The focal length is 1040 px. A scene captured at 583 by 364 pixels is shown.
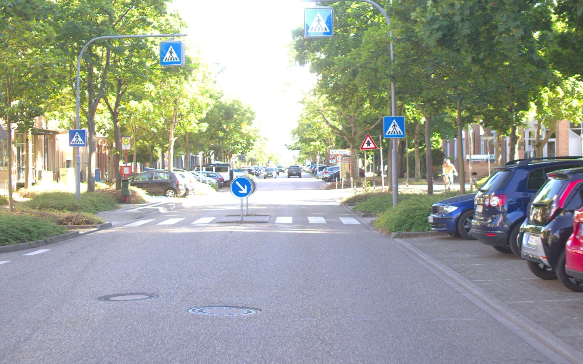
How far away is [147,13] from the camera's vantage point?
44.0 m

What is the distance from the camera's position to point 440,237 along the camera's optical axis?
22794 millimetres

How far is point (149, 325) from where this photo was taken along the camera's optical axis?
32.9 feet

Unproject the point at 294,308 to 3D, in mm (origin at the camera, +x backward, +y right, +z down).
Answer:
(-11280, 49, 1402)

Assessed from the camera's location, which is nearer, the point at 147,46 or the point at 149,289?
the point at 149,289

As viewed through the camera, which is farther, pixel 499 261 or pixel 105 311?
pixel 499 261

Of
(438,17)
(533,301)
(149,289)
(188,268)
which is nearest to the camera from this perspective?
(533,301)

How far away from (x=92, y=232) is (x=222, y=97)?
159ft

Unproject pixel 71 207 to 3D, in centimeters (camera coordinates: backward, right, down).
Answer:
(-3495, -731, 95)

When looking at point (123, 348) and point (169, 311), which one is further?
point (169, 311)

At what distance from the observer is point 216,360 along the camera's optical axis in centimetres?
828

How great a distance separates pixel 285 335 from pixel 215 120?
225ft

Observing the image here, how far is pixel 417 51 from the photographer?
27.8 metres

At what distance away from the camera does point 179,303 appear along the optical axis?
11.7 meters

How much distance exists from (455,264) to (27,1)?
11.5 m

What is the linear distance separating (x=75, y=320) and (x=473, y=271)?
22.0 feet

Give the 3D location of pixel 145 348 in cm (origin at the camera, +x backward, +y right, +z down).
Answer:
(-879, -121, 143)

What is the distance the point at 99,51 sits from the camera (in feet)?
127

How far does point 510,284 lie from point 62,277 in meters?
6.38

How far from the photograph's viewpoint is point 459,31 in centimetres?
1841

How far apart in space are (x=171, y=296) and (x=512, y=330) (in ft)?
14.2

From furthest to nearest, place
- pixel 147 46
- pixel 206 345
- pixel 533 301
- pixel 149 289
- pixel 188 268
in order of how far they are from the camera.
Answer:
pixel 147 46, pixel 188 268, pixel 149 289, pixel 533 301, pixel 206 345

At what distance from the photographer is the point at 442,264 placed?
16.4m
